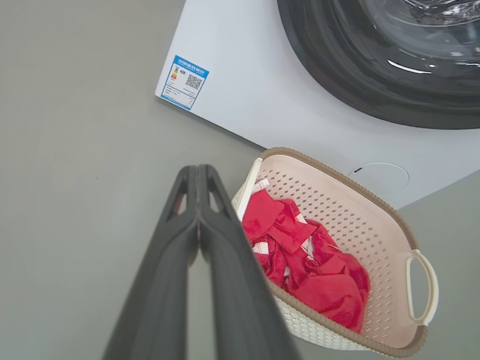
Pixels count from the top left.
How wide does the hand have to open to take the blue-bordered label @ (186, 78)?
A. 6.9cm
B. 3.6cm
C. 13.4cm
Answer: A. 6.9cm
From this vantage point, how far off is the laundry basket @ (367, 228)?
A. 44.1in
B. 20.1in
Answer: B. 20.1in
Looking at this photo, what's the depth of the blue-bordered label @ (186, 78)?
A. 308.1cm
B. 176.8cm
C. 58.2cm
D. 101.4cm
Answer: C. 58.2cm
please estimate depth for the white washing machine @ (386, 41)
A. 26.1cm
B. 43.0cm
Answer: B. 43.0cm
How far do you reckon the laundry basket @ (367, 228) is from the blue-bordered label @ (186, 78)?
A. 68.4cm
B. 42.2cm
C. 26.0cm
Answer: B. 42.2cm
